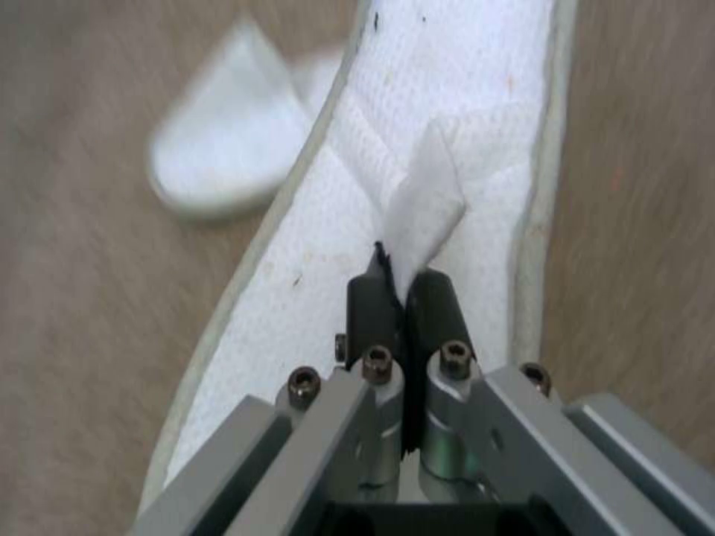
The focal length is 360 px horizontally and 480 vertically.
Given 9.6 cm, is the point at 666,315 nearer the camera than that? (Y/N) N
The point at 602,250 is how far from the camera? Roughly 25.2 cm.
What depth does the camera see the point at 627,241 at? Approximately 24.8 cm.
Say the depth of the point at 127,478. Its depth is about 27.4 cm.
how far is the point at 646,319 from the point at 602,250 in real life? 4.2 cm
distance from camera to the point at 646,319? Roughly 23.8 cm from the viewpoint.
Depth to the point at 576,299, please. Around 25.1 cm.
